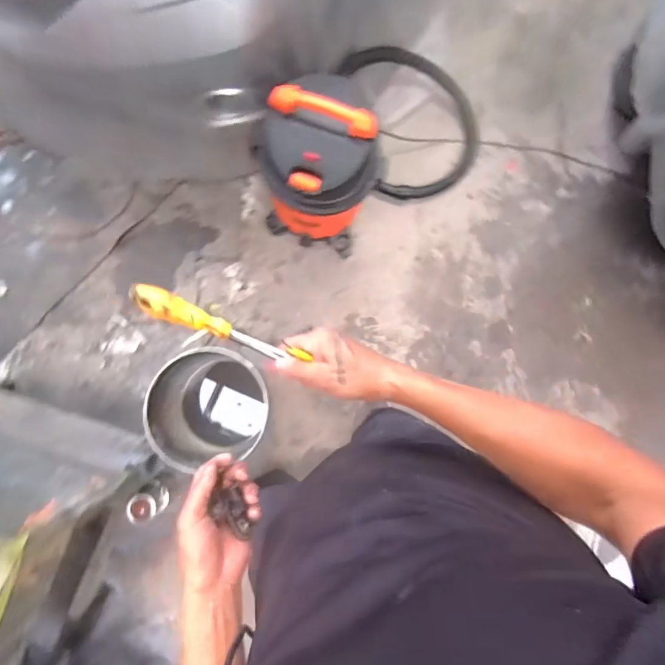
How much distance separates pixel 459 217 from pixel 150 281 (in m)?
1.055

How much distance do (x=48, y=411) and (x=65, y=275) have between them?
0.491m

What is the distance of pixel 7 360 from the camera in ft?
4.176

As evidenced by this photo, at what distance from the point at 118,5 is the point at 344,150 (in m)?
0.503

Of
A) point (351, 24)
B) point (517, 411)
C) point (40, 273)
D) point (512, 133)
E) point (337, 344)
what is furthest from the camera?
point (512, 133)

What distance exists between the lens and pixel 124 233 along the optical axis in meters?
1.304

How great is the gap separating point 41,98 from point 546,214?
61.84 inches

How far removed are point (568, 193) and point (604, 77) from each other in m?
0.397

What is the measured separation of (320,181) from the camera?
3.139ft

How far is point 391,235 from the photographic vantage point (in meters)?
1.350

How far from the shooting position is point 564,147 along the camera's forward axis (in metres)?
1.431

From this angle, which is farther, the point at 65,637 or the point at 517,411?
the point at 65,637

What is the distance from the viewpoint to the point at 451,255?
1.379 m

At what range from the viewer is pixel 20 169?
1.351 meters

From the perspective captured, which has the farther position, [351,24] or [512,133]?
[512,133]

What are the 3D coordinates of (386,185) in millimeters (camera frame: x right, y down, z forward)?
(175, -477, 1323)

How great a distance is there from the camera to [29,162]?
50.92 inches

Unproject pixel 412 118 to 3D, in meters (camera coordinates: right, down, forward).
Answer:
(0.271, -0.724, 1.370)

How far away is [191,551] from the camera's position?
0.423 m

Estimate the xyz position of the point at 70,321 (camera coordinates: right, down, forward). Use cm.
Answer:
(-84.2, -3.4, 130.2)

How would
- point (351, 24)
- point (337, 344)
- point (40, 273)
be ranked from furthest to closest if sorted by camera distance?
1. point (40, 273)
2. point (351, 24)
3. point (337, 344)

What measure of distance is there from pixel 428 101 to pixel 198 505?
56.00 inches

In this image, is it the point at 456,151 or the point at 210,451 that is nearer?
the point at 210,451
